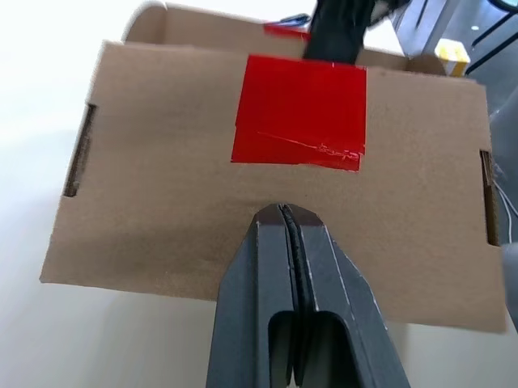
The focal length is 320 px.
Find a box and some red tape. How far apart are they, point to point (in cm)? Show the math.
Box: at (157, 206), depth ≈ 10.5 cm
Red tape: at (303, 109), depth ≈ 11.4 cm
Difference across the image ≈ 6.0 cm
Depth difference = 11.4 - 10.5 = 0.9 cm
Distance = sqrt(difference across the image^2 + depth difference^2) = sqrt(6.0^2 + 0.9^2) = 6.1 cm
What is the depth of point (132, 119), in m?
0.11
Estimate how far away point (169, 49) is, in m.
0.12
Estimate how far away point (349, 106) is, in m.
0.12
